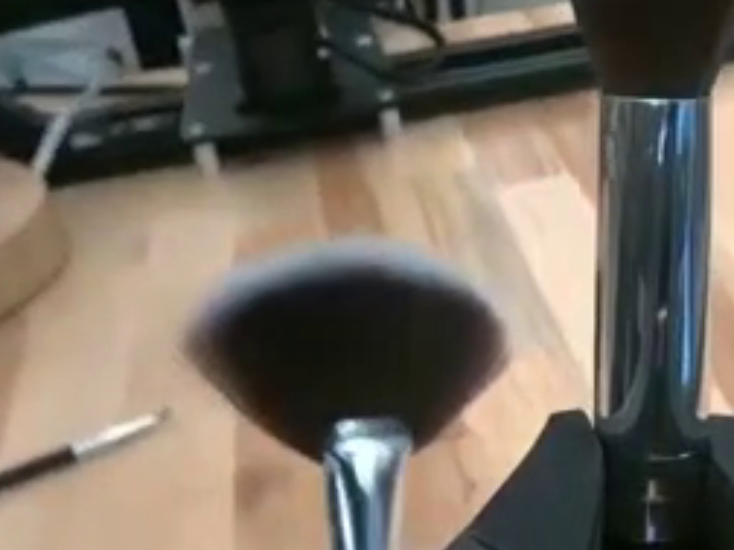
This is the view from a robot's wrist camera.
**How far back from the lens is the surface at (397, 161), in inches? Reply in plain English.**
In this image, the depth of the surface at (397, 161) is roughly 21.2 inches.

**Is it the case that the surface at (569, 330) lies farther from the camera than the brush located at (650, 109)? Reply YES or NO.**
YES

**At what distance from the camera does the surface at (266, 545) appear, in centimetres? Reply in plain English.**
Looking through the camera, the surface at (266, 545) is about 31.3 centimetres away.

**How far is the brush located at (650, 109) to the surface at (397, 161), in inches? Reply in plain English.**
A string stretched from the brush located at (650, 109) to the surface at (397, 161) would measure 17.9 inches.

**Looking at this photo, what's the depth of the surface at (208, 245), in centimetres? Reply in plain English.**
The surface at (208, 245) lies at roughly 49.3 centimetres from the camera.

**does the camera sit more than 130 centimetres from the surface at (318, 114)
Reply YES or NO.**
NO

